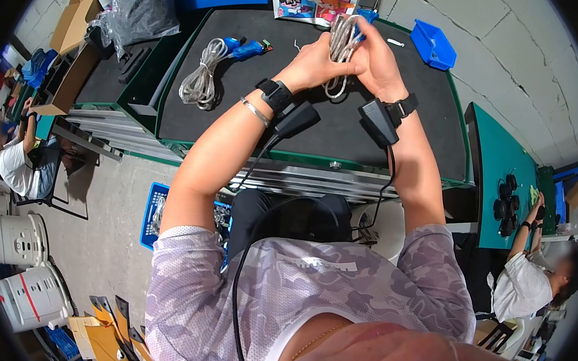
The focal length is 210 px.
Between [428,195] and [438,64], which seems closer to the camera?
[428,195]

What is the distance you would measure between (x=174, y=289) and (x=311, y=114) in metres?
0.303

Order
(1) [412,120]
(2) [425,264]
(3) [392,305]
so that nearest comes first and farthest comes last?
(3) [392,305], (2) [425,264], (1) [412,120]

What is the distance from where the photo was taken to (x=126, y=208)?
3.559ft

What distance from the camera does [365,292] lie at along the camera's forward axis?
22.8cm

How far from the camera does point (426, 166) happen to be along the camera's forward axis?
0.900 feet

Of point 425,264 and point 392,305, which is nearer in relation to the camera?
point 392,305

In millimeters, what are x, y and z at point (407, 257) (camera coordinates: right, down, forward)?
(190, 124, 275)

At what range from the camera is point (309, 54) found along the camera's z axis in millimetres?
261

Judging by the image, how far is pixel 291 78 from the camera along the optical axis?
0.263 m

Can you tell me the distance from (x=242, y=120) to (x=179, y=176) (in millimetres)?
123

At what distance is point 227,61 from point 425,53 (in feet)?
1.640

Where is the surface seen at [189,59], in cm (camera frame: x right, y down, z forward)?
(-21.9, -26.5, 35.6)

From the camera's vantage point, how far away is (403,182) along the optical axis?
12.10 inches

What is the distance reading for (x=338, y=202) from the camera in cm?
71.9

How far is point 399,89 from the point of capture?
25.0cm

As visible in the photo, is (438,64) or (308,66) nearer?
(308,66)

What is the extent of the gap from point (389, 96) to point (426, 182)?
148 millimetres

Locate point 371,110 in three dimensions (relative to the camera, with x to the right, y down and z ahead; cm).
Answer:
(11.4, -9.7, 25.9)

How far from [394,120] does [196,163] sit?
0.947ft

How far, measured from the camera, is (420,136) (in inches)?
10.63

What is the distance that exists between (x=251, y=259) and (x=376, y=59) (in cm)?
33.6

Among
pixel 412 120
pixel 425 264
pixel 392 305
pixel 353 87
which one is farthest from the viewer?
pixel 353 87
